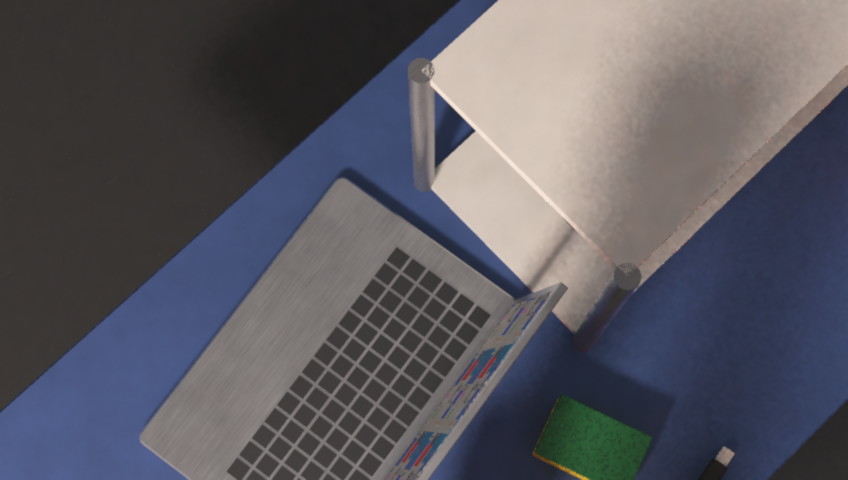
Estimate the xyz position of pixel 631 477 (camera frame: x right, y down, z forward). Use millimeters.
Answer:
(187, 214, 1320)

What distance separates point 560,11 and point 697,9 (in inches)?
4.07

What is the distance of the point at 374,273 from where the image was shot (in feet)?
4.559

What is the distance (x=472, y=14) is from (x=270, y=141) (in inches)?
27.25

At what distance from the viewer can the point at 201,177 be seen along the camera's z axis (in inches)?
81.86

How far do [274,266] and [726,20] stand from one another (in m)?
0.507

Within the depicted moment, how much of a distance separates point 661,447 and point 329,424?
1.017 ft

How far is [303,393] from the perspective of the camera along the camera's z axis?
1365 mm

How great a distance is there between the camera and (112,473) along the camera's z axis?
1363 mm

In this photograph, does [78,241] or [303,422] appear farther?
[78,241]

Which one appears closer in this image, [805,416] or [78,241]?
[805,416]

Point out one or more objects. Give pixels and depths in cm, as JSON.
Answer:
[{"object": "sponge", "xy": [590, 443], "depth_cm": 132.6}]

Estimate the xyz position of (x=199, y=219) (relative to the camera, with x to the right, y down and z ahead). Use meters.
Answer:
(-0.317, -0.029, 2.066)

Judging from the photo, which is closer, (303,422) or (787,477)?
(303,422)

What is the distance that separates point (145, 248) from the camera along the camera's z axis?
2.058m

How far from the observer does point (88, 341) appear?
1390 mm

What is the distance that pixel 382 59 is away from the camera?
2.115m

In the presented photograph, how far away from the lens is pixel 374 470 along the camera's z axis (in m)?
1.349
